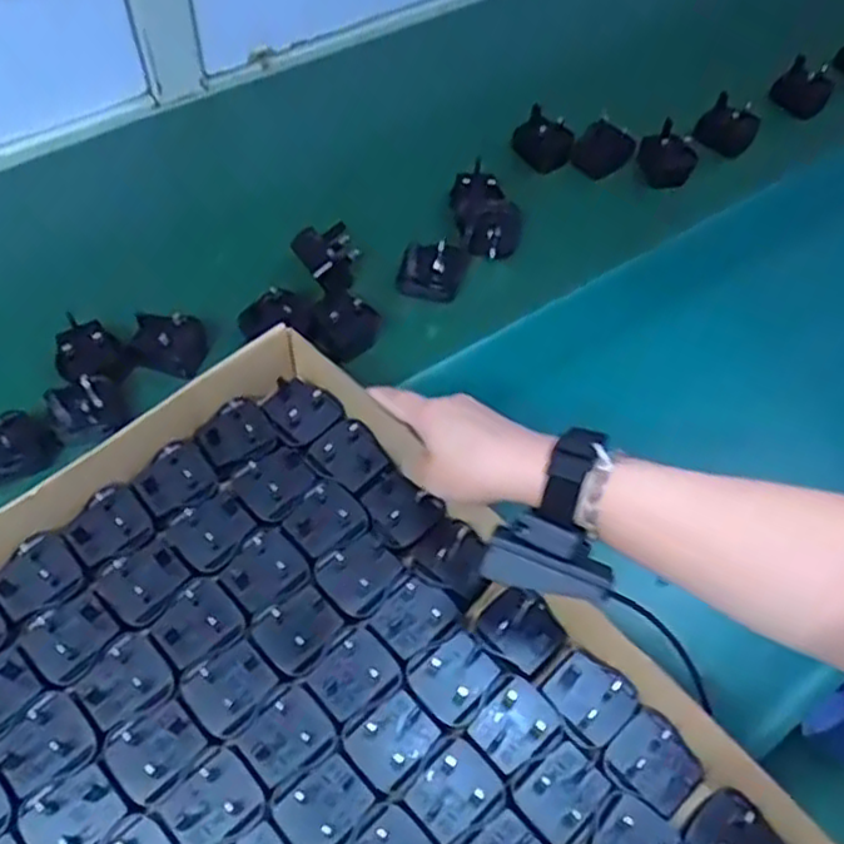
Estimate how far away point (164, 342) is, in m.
0.595
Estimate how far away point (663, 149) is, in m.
0.749
